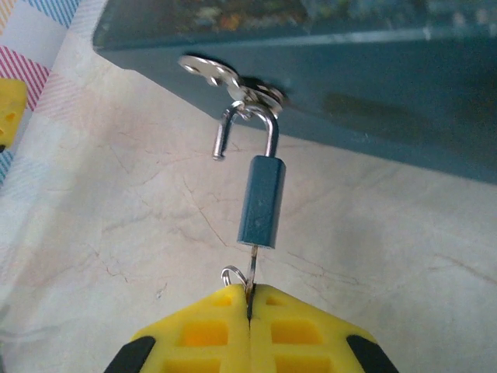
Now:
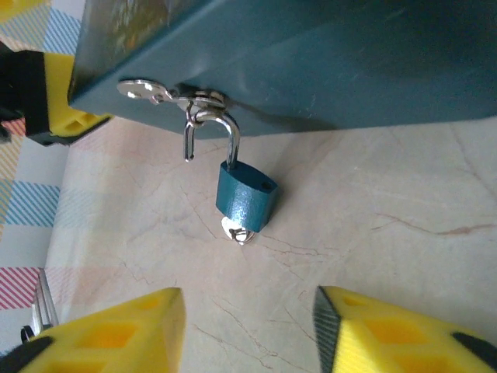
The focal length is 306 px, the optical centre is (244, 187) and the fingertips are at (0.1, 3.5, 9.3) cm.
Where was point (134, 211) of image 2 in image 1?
[117, 198]
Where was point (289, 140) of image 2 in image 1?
[333, 158]
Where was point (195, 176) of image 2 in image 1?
[205, 174]
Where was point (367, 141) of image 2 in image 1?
[430, 178]
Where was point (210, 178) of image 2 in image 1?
[225, 180]
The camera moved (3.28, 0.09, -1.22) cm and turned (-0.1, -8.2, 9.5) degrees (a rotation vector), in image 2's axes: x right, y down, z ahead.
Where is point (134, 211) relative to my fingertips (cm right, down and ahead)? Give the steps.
Same point in image 1: (117, 198)
Lens distortion: small
Without the rotation = (117, 198) rotated by (0.1, 8.2, -9.5) degrees = (169, 213)
Parallax in x = 169 - 134 = 35 px
Pixels from centre = 169 - 244 = -75 px
Depth = (focal length * move right - pixels from centre * move ahead) / parallax = (306 * 3.28 - (-75) * (-1.22)) / 35 = (1003.68 - 91.5) / 35 = 912.18 / 35 = 26.1 cm
Right of the camera = (x - centre x) * depth / focal length = (134 - 244) * 26.1 / 306 = -9.4 cm
Down from the camera = (y - centre y) * depth / focal length = (211 - 187) * 26.1 / 306 = 2.0 cm
From the fingertips = (right, down, depth) - fingertips = (-9.4, 2.0, 26.1) - (0.1, 3.5, 9.3) = (-9.5, -1.5, 16.8) cm
Would closing now pinch that exact spot? no
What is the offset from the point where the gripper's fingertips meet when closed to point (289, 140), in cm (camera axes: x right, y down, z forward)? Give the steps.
Same point in image 1: (333, 158)
Lens distortion: small
Without the rotation = (333, 158) rotated by (0.1, 8.2, -9.5) degrees = (376, 137)
Parallax in x = 376 - 289 = 87 px
Pixels from centre = 376 - 244 = 132 px
Depth = (focal length * move right - pixels from centre * move ahead) / parallax = (306 * 3.28 - 132 * (-1.22)) / 87 = (1003.68 - (-161.04)) / 87 = 1164.72 / 87 = 13.4 cm
Right of the camera = (x - centre x) * depth / focal length = (289 - 244) * 13.4 / 306 = 2.0 cm
Down from the camera = (y - centre y) * depth / focal length = (140 - 187) * 13.4 / 306 = -2.1 cm
From the fingertips = (right, down, depth) - fingertips = (2.0, -2.1, 13.4) - (0.1, 3.5, 9.3) = (1.9, -5.6, 4.1) cm
Would closing now pinch that exact spot? no
